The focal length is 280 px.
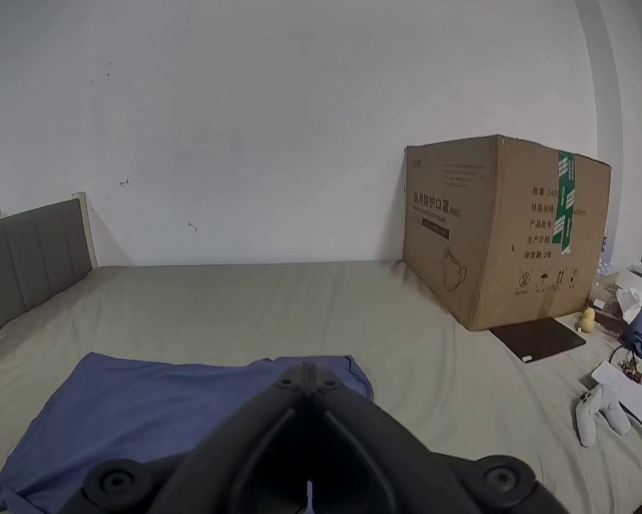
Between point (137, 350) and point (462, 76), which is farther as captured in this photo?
point (462, 76)

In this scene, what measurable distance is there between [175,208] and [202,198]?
0.458 feet

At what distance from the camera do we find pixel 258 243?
46.01 inches

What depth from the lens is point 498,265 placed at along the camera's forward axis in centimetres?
60.1

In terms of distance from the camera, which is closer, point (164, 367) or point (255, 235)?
point (164, 367)

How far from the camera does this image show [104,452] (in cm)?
27.6

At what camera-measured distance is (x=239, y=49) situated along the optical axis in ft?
2.95

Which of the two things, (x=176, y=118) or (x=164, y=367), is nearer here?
(x=164, y=367)

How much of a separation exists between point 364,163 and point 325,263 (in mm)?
445

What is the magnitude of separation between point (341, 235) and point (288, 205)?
0.26 meters

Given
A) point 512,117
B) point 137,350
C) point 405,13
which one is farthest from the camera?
point 512,117

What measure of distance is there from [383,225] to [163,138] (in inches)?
40.32

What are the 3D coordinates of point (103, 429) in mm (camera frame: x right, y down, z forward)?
(-364, 299, 317)

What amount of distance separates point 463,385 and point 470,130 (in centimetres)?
110.2

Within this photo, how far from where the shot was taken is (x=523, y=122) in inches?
41.98

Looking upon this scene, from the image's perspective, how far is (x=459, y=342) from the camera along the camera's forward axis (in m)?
0.61

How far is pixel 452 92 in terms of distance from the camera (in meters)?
1.01

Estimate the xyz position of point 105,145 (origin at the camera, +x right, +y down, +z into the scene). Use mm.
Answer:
(-986, -508, 958)

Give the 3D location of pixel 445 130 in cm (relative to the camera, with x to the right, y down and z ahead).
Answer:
(55.6, -55.0, 107.2)

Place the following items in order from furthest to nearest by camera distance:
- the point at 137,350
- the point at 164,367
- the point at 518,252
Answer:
the point at 518,252 → the point at 137,350 → the point at 164,367

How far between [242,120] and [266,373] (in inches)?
37.14

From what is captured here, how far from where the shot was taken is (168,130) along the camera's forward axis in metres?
0.98

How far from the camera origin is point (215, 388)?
1.499 ft
